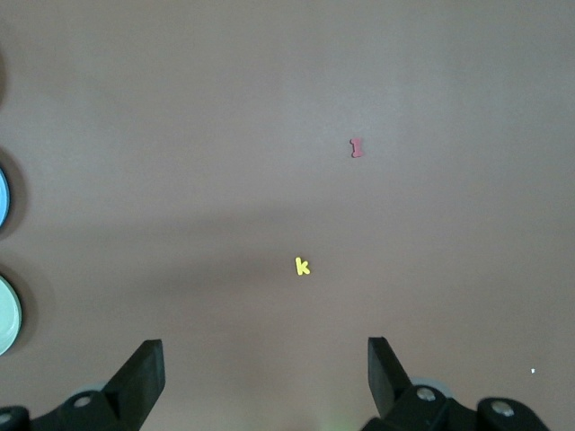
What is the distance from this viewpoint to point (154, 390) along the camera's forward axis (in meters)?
0.139

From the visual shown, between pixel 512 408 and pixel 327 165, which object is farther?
pixel 327 165

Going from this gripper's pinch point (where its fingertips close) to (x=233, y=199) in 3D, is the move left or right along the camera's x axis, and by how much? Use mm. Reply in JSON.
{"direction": "left", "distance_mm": 91}

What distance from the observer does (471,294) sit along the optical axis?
0.640 m

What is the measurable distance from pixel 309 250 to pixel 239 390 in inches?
12.60

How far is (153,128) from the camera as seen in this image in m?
0.612

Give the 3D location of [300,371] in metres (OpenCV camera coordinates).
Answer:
(0.021, 0.303, 0.679)

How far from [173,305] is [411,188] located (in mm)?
492

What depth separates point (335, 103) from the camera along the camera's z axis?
59.3 cm

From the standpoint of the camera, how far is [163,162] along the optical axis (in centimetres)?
62.1

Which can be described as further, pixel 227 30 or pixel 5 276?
pixel 5 276

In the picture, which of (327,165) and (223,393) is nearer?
(327,165)

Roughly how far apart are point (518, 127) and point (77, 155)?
77.7 cm

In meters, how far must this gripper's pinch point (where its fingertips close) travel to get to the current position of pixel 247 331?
0.534

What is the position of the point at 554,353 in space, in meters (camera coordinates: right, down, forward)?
(0.504, 0.260, 0.655)

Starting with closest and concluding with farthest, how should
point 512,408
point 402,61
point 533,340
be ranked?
point 512,408 → point 402,61 → point 533,340

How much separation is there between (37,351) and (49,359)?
0.029 meters

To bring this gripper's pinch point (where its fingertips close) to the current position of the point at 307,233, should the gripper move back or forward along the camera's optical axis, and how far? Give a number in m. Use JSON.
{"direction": "forward", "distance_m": 0.470}

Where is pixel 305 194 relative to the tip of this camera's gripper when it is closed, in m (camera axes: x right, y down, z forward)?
(0.038, -0.100, 0.459)

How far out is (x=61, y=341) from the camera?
674 mm

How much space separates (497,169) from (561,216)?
0.487 ft

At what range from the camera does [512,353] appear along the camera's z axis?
658 mm

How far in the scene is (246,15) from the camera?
574 millimetres

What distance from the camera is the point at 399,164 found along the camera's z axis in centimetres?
60.7

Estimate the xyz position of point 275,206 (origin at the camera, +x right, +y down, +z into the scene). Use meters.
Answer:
(-0.026, -0.018, 0.628)

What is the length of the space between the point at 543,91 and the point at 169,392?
0.882 m

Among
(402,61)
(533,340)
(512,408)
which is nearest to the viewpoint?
(512,408)
